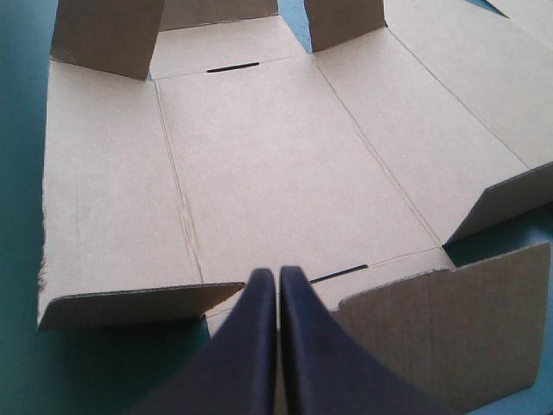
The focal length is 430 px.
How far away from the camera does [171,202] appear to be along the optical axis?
0.355 m

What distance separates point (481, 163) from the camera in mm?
379

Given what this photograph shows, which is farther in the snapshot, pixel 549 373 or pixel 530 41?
pixel 530 41

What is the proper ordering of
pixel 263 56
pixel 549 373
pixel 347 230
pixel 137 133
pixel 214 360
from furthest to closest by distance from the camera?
pixel 263 56, pixel 137 133, pixel 347 230, pixel 549 373, pixel 214 360

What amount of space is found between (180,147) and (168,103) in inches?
2.71

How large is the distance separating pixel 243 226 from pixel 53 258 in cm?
13.3

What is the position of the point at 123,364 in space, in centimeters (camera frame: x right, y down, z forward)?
(-9.4, 11.2, 27.0)

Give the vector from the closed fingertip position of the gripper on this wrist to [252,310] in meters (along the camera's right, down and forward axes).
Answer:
(-0.006, -0.005, -0.029)

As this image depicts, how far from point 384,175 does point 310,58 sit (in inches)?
7.48

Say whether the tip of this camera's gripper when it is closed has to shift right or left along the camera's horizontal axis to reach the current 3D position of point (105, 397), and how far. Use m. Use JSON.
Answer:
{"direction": "left", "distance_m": 0.102}

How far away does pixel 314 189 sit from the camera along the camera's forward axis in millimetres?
362

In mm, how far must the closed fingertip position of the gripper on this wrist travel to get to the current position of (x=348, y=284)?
195

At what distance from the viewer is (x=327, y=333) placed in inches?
3.23

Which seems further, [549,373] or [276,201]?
[276,201]

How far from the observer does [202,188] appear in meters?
0.364

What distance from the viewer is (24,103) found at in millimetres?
445

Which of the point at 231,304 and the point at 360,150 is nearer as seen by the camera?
the point at 231,304

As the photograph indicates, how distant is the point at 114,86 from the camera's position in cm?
45.6

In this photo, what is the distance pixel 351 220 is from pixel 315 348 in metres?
0.269

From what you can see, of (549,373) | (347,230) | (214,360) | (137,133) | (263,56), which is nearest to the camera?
(214,360)

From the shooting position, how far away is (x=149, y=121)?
0.423 meters

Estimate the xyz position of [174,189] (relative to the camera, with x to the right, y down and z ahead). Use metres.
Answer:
(-0.084, 0.003, 0.364)

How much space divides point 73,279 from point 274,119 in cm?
23.1

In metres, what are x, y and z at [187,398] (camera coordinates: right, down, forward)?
(-0.012, 0.031, 0.062)

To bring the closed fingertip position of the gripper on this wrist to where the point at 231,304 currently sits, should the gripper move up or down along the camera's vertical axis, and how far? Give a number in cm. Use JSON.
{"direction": "down", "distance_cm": 5.0}

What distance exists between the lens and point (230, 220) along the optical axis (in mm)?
341

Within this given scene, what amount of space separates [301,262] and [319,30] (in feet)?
0.962
